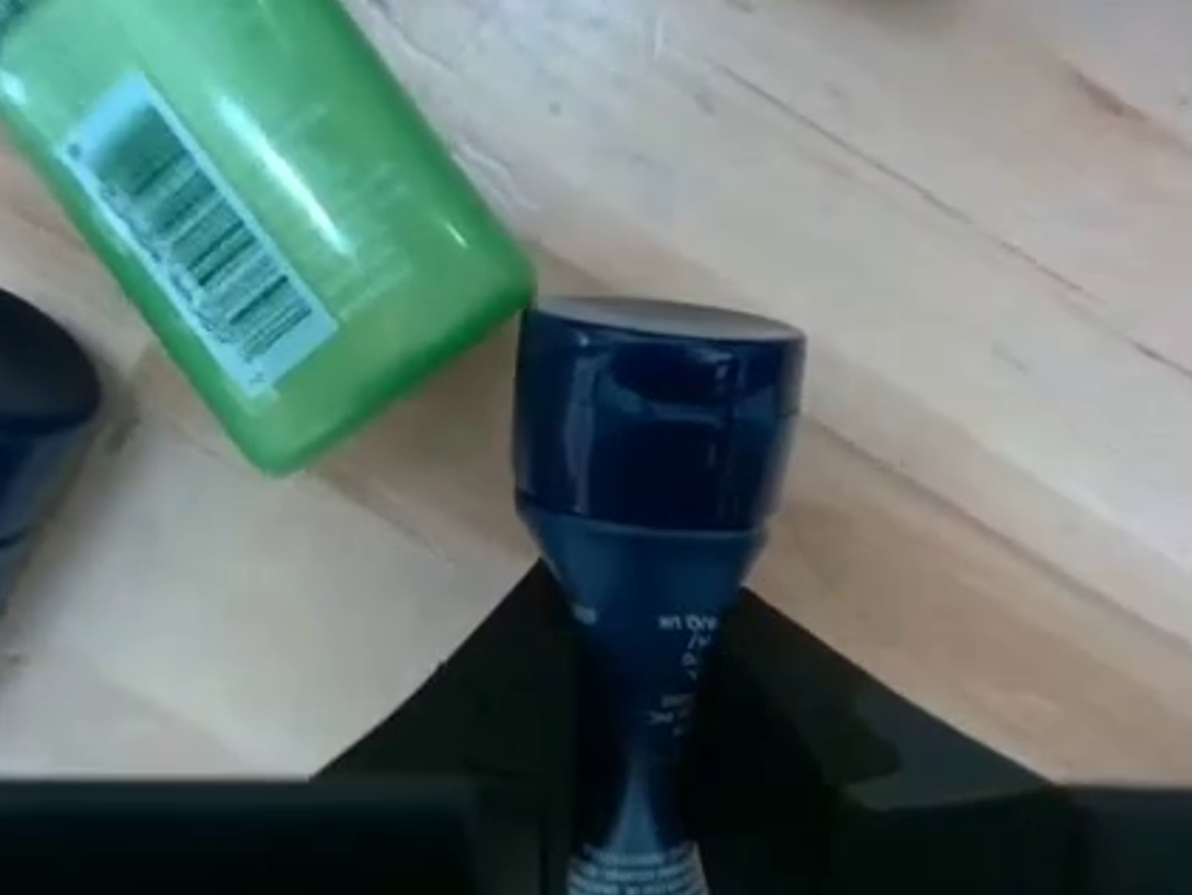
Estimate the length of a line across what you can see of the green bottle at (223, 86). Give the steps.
Physical span ~ 3.3 cm
Edges: (67, 205), (335, 1)
Apparent span = sqrt((335 - 67)**2 + (205 - 1)**2) = 337 px
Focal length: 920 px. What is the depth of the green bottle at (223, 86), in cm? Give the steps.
Depth = focal length * physical span / apparent span = 920 * 3.3 / 337 = 9.0 cm
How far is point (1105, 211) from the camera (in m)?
0.114
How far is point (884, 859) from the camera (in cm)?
5.2
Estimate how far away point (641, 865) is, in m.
0.087
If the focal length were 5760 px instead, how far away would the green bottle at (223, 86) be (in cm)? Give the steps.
Depth = focal length * physical span / apparent span = 5760 * 3.3 / 337 = 56.4 cm
